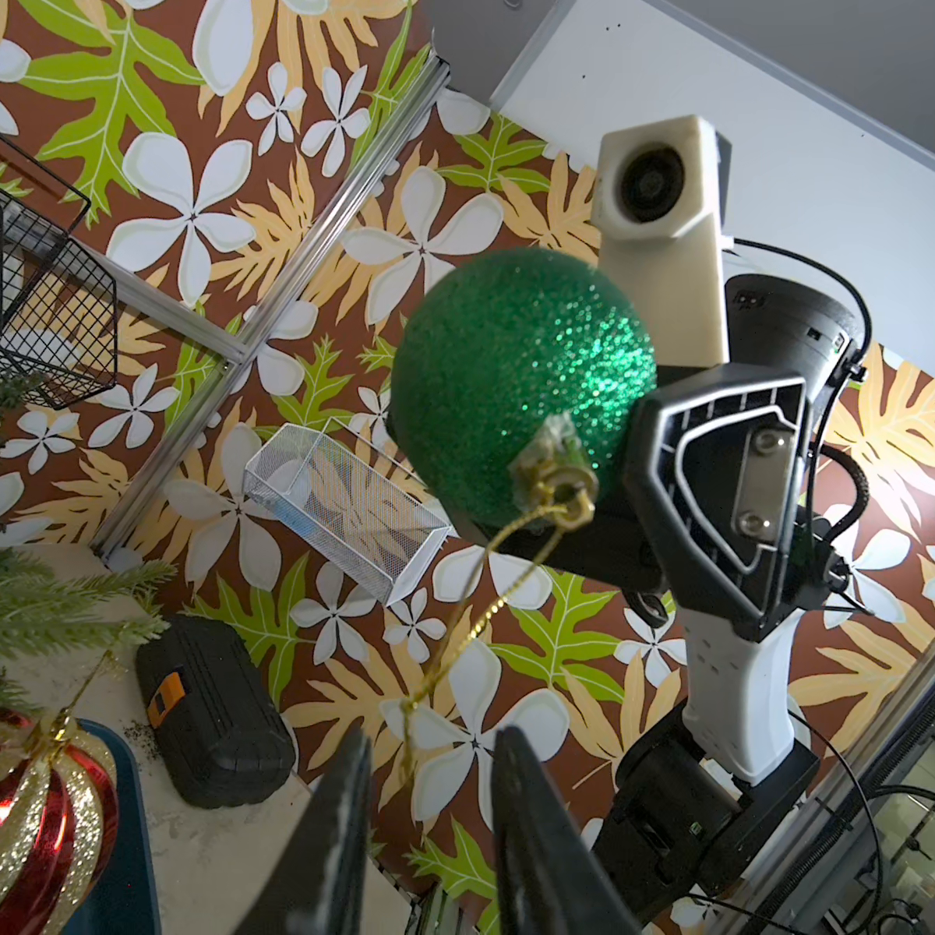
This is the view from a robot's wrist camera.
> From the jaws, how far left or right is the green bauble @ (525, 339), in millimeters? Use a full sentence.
Laterally, the green bauble @ (525, 339) lies away from the gripper tips by 17 mm to the right.
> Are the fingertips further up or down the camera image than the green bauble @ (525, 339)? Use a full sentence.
In the camera image, the fingertips appear further down.
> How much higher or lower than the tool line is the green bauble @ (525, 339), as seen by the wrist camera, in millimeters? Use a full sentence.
The vertical component of the green bauble @ (525, 339)'s offset from the gripper axis, in the wrist image, is 64 mm up.
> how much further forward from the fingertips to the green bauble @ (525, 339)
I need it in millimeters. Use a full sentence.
The axial distance from the jaws to the green bauble @ (525, 339) is 32 mm.
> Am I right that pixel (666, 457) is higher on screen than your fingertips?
Yes.
